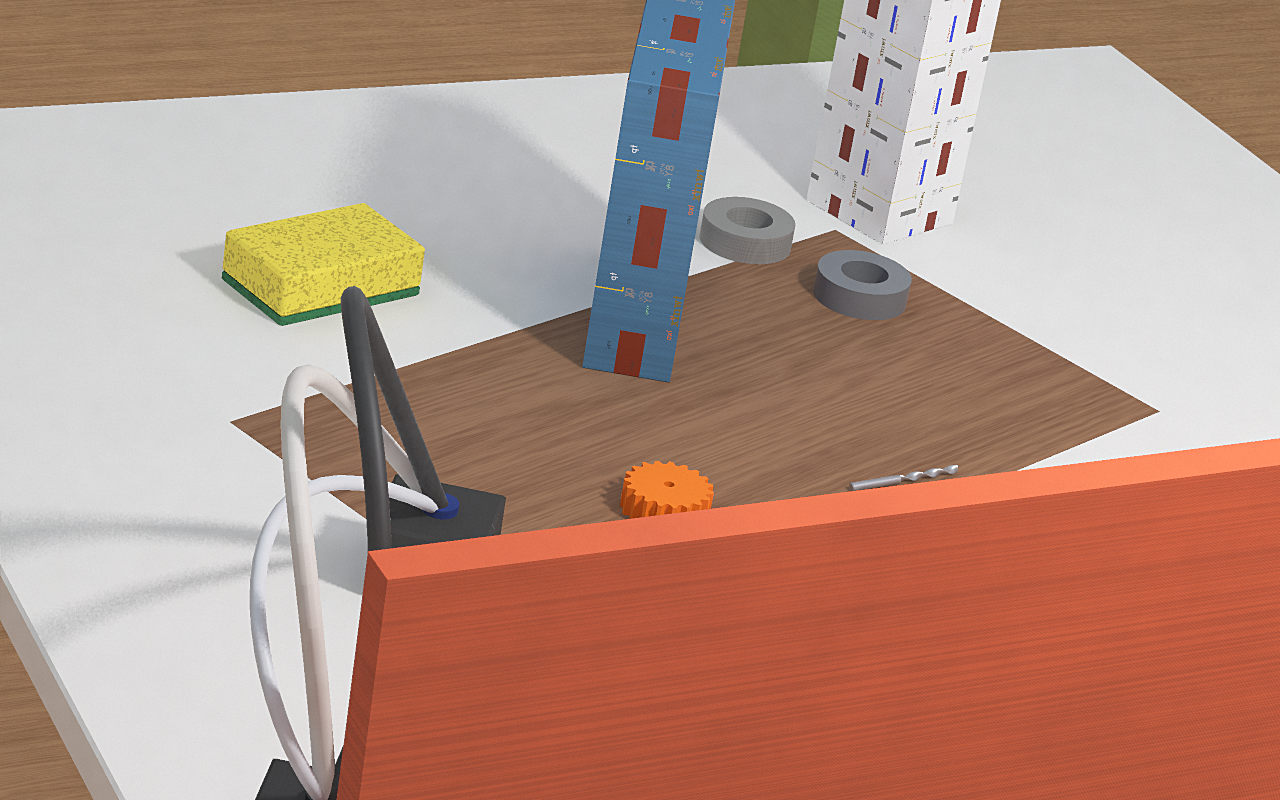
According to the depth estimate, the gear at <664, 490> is one hundred eighty-eight centimetres from the camera.
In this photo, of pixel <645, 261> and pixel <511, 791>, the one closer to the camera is pixel <511, 791>.
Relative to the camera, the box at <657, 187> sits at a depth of one hundred ninety-seven centimetres.
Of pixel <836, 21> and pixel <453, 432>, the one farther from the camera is pixel <836, 21>.
